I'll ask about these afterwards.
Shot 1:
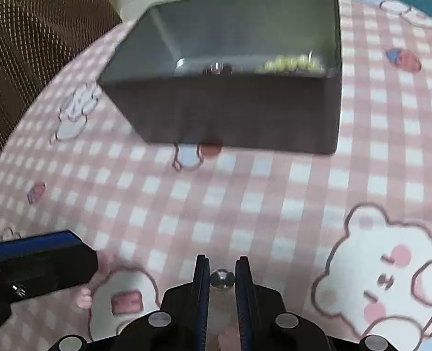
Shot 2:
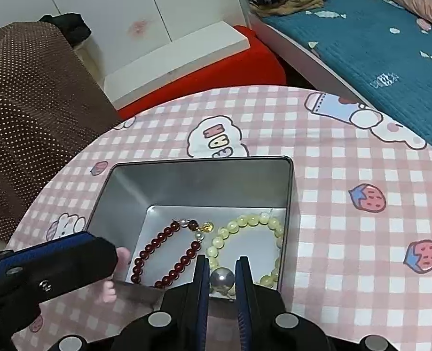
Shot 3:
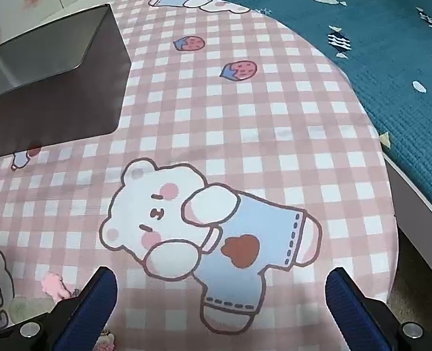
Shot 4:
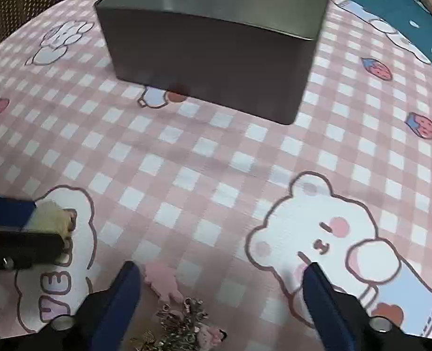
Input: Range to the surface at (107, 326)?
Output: approximately 3.0 inches
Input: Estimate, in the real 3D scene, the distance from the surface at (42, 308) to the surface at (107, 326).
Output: approximately 3.4 inches
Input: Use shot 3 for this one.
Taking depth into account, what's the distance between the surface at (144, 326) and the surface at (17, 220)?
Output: approximately 5.2 inches
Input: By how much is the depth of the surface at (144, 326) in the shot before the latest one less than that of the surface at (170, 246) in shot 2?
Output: 3.8 inches
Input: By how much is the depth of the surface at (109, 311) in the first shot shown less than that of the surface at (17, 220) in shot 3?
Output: 1.0 inches
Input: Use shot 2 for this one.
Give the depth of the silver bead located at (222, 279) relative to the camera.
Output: approximately 5.0 inches
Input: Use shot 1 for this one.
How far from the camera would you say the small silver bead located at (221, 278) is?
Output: approximately 5.1 inches
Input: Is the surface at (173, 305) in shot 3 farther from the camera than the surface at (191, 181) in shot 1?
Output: no
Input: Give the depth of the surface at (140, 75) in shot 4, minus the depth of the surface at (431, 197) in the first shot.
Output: 2.4 inches
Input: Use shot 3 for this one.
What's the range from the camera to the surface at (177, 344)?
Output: approximately 5.4 inches
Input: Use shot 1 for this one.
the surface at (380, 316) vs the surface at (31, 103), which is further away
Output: the surface at (31, 103)
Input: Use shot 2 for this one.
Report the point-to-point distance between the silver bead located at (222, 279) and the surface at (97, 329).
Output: approximately 6.4 inches
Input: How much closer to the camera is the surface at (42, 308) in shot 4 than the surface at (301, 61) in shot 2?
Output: 32.6 inches
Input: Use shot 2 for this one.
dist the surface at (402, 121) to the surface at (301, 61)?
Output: approximately 19.1 inches
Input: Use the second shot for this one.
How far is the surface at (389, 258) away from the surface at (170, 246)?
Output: approximately 6.9 inches
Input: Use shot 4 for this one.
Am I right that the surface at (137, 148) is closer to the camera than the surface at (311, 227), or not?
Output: no
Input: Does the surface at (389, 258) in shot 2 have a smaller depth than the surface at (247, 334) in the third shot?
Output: no
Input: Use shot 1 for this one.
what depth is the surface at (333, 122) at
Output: approximately 5.6 inches
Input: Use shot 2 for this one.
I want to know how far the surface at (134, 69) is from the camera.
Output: approximately 47.0 inches
